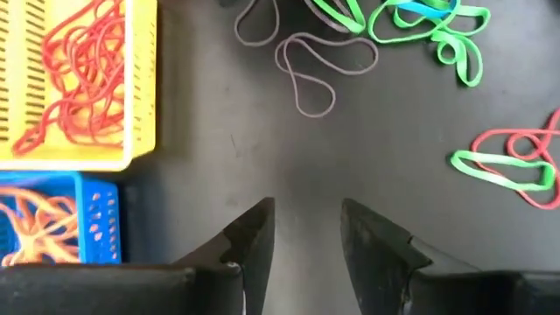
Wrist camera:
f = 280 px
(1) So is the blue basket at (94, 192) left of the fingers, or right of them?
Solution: Left
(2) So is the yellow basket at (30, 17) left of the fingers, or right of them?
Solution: Left
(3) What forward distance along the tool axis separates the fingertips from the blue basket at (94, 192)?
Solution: 7.4 centimeters
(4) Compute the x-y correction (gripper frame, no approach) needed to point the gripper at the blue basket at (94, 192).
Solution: Left: 13.8 centimeters; down: 3.0 centimeters
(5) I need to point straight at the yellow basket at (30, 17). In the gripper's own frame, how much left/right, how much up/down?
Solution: Left: 20.6 centimeters; up: 8.5 centimeters
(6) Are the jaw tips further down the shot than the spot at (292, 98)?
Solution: Yes
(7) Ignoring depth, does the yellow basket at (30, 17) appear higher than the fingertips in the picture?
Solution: Yes
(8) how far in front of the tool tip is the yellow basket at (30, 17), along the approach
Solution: 14.5 centimeters
